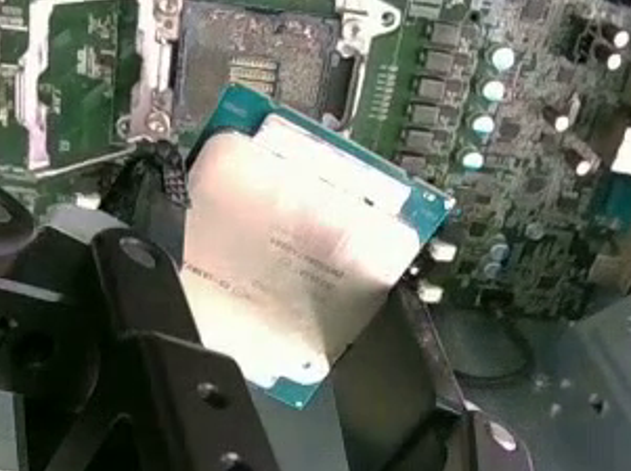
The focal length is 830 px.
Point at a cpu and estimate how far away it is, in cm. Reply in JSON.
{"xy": [313, 241], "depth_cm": 15.1}
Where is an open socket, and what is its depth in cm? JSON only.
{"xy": [248, 55], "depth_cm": 31.8}
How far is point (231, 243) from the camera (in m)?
0.152
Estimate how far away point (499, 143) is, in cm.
33.4
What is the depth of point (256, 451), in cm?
8.6
